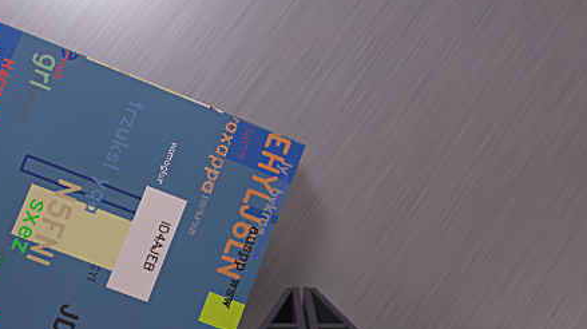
> From this vantage point, how far off is the book @ (36, 203) in inches? A rough figure will do. Use a full sentence.
The camera sees the book @ (36, 203) at a depth of 9 inches.
> Say whether the spot at pixel (393, 245) is less than 11 inches from the pincer tips.
Yes.
> How far must I translate sideways so my jaws align with the book @ (36, 203) in inches? A rough figure will do. Use a full sentence.
To be in line with the book @ (36, 203), the fingertips should slide 4 inches to the left.
